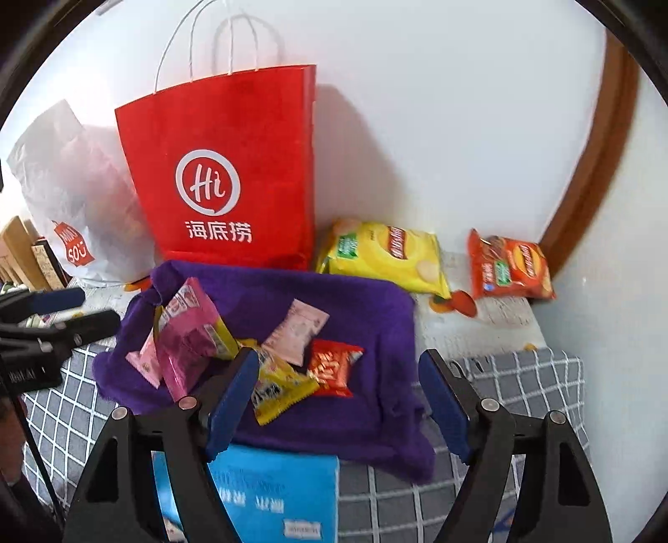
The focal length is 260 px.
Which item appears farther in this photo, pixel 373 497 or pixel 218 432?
pixel 373 497

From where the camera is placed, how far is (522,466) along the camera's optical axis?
0.181 m

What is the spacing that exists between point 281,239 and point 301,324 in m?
0.099

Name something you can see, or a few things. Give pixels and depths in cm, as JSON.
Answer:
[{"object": "checked grey cover", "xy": [522, 376], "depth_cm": 26.2}, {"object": "red paper bag", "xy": [226, 176], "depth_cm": 23.1}, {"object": "yellow chip bag", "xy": [388, 255], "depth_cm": 34.6}, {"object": "big pink packet", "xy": [192, 334], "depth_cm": 21.6}, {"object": "blue box", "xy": [272, 497], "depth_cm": 13.1}, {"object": "orange chip bag", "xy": [509, 267], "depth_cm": 35.7}]

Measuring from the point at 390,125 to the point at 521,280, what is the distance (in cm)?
31.7

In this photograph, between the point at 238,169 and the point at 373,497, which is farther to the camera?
the point at 238,169

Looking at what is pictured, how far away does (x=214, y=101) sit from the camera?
16.9 cm

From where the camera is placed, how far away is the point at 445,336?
309mm

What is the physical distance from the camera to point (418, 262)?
1.147ft

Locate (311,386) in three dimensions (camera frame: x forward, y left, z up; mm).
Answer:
(231, 27, -98)

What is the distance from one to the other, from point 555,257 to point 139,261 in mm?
751

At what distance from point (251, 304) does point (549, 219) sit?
552 mm

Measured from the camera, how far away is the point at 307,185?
260mm

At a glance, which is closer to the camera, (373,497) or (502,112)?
(373,497)

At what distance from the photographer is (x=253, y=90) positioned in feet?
0.538

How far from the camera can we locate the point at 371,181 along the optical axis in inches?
13.73

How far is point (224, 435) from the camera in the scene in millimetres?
67

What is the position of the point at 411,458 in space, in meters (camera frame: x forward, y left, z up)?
(0.182, -0.064, -0.153)
